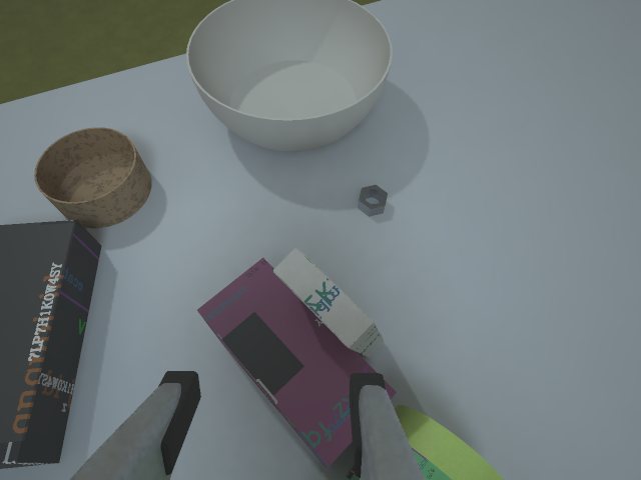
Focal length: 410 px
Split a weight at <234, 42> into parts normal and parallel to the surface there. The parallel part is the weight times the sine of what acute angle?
About 68°.
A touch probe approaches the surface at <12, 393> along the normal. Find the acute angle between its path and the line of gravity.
About 0°.
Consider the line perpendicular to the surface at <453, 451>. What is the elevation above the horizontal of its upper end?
About 82°.
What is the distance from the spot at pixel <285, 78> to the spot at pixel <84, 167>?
About 179 mm.
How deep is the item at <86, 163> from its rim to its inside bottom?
About 27 mm.
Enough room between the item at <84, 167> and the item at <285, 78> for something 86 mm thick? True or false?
False.
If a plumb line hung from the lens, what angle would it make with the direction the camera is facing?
About 29°.
